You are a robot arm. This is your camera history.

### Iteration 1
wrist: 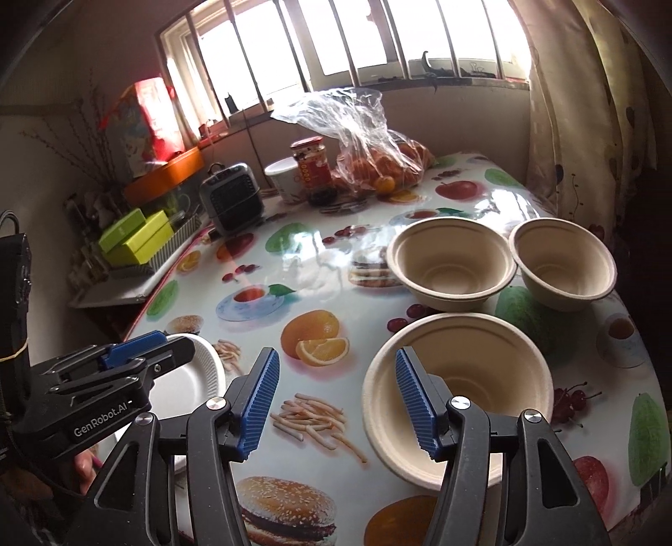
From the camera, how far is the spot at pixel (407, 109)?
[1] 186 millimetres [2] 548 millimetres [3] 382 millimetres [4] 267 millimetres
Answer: 2
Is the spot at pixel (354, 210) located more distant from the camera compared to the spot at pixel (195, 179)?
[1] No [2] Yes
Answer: 1

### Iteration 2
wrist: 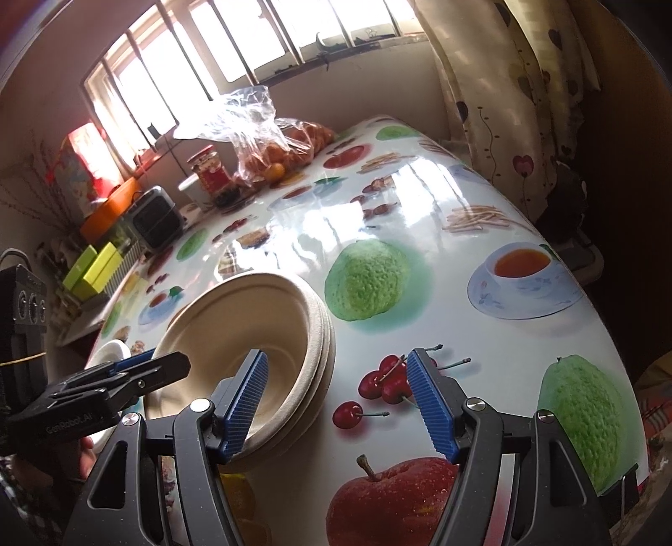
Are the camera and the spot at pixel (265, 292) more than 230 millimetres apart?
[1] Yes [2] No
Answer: 2
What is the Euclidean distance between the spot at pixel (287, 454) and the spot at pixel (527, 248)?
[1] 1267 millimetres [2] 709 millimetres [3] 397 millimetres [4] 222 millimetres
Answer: 4
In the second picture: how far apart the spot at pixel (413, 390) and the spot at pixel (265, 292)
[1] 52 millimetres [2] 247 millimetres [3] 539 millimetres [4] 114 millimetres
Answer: 4
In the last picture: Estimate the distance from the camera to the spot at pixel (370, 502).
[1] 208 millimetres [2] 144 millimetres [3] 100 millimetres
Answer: 3
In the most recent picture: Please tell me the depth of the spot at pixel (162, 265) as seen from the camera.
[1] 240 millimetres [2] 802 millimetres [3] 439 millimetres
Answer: 3
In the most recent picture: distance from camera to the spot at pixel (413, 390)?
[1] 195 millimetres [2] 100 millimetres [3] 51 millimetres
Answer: 2
